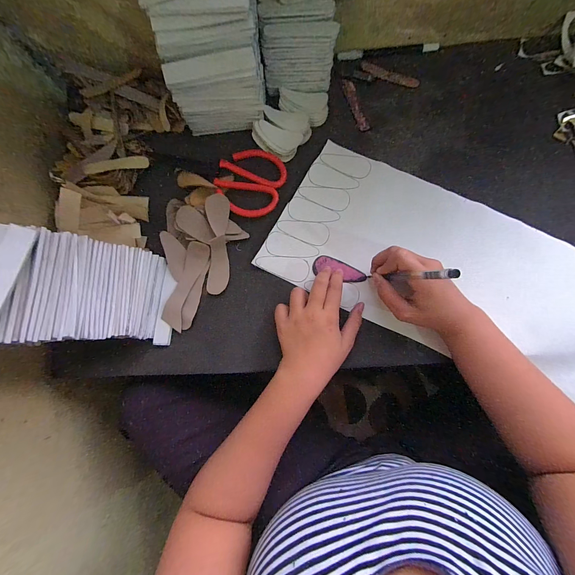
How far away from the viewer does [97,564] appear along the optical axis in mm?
435

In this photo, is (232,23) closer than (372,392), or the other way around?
(232,23)

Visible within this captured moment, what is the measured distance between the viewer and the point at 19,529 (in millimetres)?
331

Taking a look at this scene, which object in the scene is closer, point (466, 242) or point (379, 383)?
point (466, 242)

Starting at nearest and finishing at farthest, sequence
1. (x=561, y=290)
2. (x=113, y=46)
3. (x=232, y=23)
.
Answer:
(x=232, y=23), (x=561, y=290), (x=113, y=46)

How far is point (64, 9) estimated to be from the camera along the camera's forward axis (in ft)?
1.08

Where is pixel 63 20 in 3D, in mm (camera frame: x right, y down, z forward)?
(-281, -337, 339)

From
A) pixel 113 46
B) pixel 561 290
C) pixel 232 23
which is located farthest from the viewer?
pixel 113 46

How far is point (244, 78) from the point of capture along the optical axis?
1.054ft

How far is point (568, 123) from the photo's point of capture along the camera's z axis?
0.35 meters

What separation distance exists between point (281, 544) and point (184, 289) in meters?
0.29

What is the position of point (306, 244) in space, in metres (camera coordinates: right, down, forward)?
(0.027, -0.060, 0.364)

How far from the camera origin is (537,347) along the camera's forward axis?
0.33m

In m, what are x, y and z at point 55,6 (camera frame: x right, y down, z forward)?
(-0.281, -0.340, 0.326)

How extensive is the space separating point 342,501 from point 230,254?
0.998ft

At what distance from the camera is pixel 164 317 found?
1.159ft

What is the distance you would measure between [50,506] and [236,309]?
0.37 metres

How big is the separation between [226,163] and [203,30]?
13.7 cm

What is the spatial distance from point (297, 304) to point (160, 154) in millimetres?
296

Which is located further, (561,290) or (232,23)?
(561,290)

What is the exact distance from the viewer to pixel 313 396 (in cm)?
30.2

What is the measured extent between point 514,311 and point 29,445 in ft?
2.09

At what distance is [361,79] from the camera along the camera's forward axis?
0.39 meters
